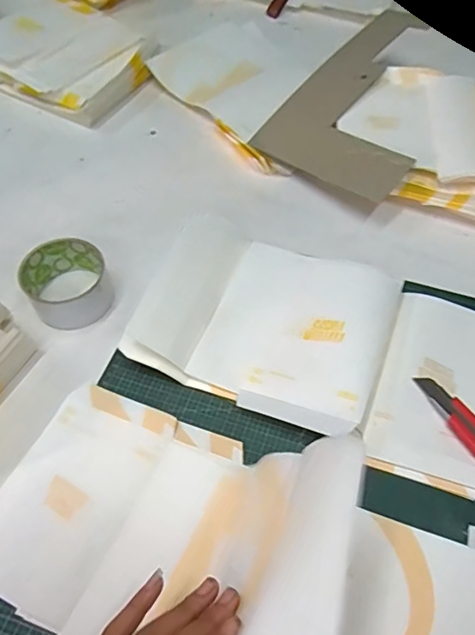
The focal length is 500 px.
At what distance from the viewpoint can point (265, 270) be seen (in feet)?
1.74

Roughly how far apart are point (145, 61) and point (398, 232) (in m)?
0.45

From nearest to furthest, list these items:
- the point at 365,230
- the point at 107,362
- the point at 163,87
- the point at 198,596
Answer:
the point at 198,596
the point at 107,362
the point at 365,230
the point at 163,87

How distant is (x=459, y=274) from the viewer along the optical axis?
574 millimetres

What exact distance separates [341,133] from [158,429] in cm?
43.6

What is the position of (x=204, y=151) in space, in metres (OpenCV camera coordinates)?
(-0.043, -0.221, 0.688)

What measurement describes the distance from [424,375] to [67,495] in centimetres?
33.7

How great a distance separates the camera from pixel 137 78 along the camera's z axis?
74.9 cm

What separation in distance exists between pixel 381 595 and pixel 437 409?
16.9 centimetres

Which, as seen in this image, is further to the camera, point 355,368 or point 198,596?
point 355,368

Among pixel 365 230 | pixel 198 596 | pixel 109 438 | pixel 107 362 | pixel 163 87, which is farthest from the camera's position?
pixel 163 87

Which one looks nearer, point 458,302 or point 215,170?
point 458,302

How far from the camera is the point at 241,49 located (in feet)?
2.58

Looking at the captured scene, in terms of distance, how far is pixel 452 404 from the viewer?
0.45m

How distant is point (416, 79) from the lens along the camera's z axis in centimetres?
67.0

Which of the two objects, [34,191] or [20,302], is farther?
[34,191]

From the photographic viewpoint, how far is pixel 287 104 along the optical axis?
68.4 centimetres

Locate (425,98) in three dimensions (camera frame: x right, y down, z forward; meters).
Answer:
(0.241, -0.279, 0.649)

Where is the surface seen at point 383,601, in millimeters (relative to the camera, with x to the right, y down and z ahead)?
(110, 214, 364)

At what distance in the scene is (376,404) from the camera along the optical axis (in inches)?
17.95

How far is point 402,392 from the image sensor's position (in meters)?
0.46

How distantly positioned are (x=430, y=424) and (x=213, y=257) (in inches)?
10.50

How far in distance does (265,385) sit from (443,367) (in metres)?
0.17
